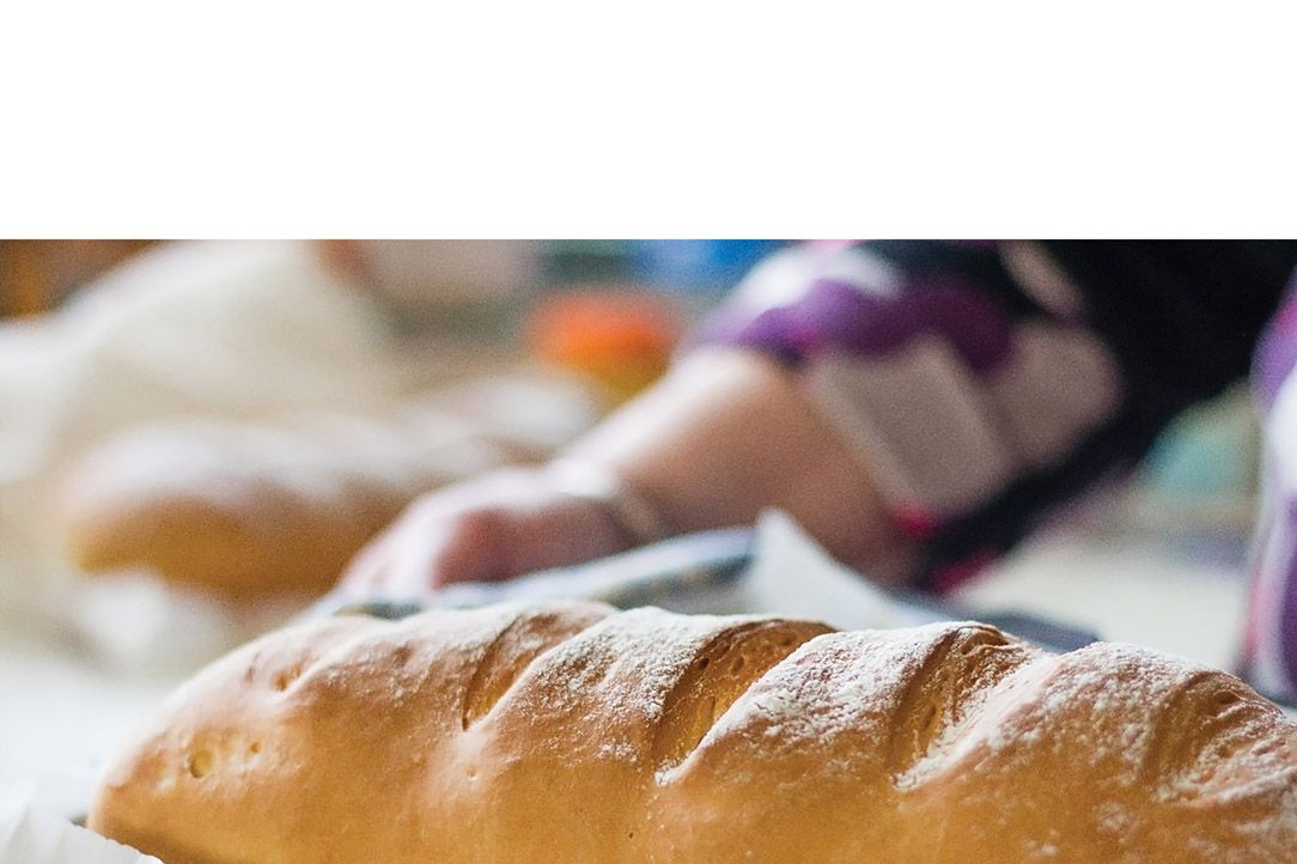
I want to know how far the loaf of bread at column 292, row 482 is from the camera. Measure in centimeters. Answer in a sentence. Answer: The camera sees the loaf of bread at column 292, row 482 at a depth of 132.0 cm.
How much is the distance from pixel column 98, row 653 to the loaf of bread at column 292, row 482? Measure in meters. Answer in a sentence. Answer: The estimated distance from the loaf of bread at column 292, row 482 to pixel column 98, row 653 is 0.163 m.
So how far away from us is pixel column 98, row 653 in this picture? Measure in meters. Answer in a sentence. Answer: Looking through the camera, pixel column 98, row 653 is about 1.208 m away.
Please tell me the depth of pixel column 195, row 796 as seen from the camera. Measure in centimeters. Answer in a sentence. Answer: The range from the camera to pixel column 195, row 796 is 84.5 cm.
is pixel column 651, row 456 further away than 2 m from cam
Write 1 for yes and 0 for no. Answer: 0
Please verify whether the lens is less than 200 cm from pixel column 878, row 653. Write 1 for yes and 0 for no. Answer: 1
